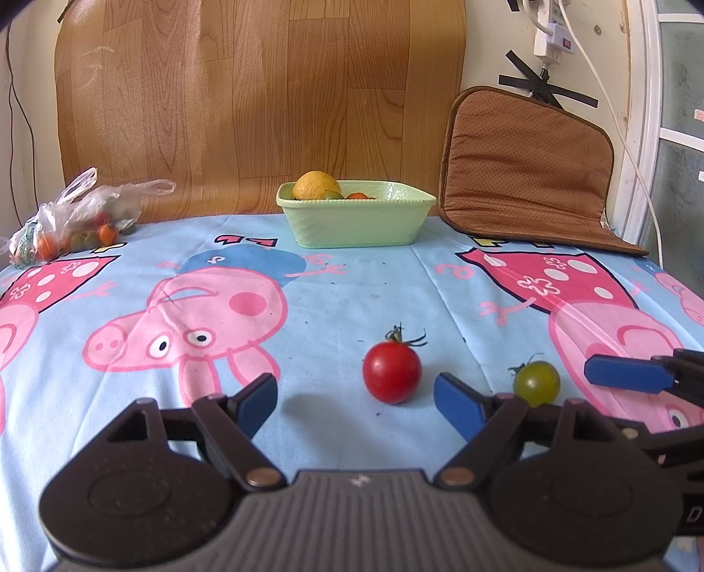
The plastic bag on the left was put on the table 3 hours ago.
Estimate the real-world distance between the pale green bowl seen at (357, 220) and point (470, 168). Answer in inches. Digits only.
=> 11.0
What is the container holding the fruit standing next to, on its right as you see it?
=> The brown padded item
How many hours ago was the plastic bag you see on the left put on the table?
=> 3 hours
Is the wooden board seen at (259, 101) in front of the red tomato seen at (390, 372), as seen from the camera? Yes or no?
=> no
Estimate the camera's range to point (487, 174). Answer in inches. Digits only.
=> 19.0
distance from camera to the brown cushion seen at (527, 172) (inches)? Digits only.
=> 19.0
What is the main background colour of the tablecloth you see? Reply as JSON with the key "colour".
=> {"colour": "light blue"}
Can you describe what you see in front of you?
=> A red tomato and a smaller green one sit on a table covered with a blue cartoon-pig cloth, with a container of fruit, a plastic bag and a brown padded item behind them and black gripper parts in the foreground.
